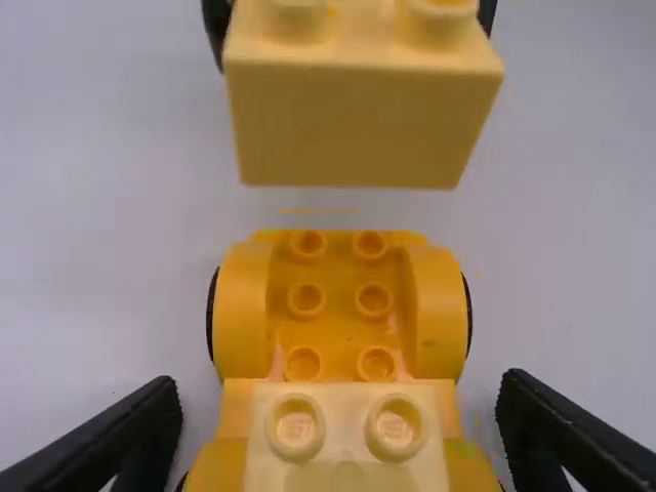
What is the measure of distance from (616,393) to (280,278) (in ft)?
0.321

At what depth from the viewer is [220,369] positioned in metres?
0.088

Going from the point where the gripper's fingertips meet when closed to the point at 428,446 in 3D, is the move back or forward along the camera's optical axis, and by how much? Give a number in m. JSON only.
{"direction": "back", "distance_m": 0.031}

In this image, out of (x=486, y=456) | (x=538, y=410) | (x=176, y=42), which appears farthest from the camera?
(x=176, y=42)

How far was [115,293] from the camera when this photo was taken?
0.398ft

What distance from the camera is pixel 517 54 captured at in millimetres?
207

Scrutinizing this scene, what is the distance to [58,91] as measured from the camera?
176 millimetres

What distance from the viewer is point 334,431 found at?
0.213 feet

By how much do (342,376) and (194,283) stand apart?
61 mm

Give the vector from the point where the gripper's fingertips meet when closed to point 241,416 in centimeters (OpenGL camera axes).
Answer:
(-2.0, 0.0, 1.4)

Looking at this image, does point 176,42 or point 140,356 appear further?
point 176,42

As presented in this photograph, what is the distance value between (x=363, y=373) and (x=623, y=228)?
119 mm

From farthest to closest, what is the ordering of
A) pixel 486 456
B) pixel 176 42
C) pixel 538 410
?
pixel 176 42 > pixel 486 456 > pixel 538 410

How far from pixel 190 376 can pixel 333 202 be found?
0.074m

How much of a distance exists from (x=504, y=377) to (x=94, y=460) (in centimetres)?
8.2

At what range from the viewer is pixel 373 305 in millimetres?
97

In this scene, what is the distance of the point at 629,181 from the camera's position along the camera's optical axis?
0.157 metres

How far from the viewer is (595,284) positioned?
130 millimetres

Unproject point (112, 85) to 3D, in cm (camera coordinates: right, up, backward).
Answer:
(-10.2, 7.5, -18.0)

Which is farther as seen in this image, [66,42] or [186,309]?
[66,42]

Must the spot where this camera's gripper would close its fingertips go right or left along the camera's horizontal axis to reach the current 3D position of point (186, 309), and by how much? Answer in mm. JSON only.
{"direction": "left", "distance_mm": 46}

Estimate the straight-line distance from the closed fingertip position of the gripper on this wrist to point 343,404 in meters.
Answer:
0.029

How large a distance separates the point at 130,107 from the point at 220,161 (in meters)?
0.054

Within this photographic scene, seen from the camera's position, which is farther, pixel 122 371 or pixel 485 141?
pixel 485 141

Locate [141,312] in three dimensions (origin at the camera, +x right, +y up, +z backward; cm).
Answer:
(-5.8, -1.8, -11.8)

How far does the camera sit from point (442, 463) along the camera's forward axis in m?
0.063

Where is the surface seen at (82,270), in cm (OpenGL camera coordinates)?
(-8.0, -0.6, -12.6)
